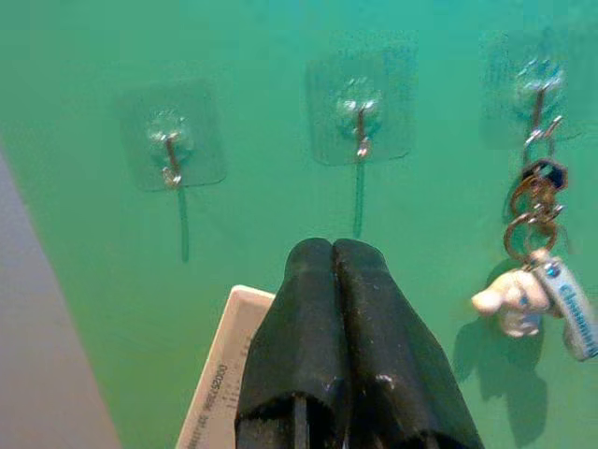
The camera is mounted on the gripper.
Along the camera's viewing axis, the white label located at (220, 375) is twelve centimetres out.
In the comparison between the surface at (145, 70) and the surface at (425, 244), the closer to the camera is the surface at (145, 70).
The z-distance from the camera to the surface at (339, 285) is eight centimetres.
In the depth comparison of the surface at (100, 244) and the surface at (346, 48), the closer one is the surface at (346, 48).
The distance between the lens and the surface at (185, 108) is twenty centimetres.
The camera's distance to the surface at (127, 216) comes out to twenty-two centimetres.
